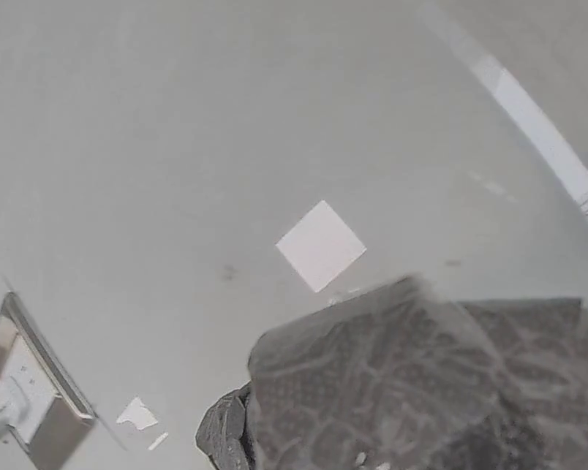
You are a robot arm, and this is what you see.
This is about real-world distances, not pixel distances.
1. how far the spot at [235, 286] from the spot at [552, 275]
167 mm
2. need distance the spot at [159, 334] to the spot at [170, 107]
139 mm
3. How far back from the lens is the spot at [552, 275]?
156 mm
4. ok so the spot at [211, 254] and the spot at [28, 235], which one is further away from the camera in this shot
the spot at [28, 235]
